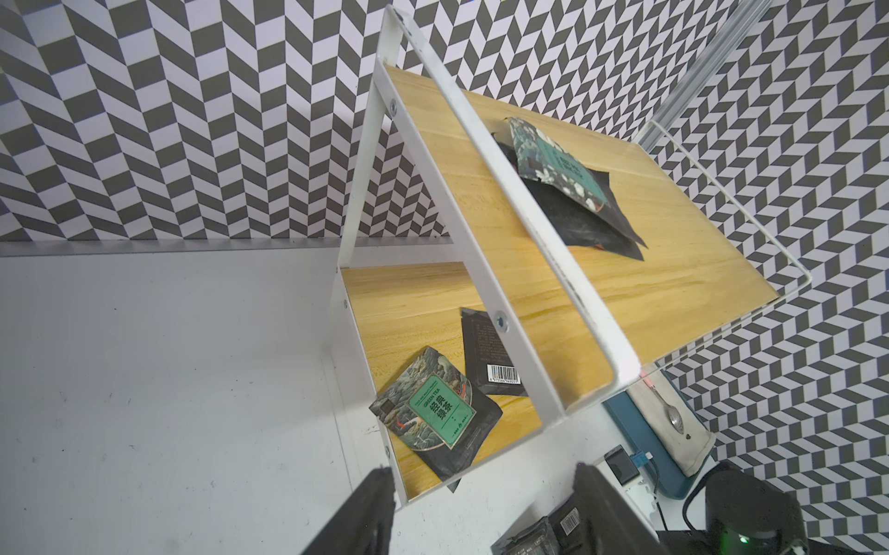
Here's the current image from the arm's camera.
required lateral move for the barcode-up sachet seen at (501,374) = Right
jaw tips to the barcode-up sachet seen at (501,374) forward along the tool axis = 168 mm
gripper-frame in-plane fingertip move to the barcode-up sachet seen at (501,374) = 38 mm right and 115 mm down
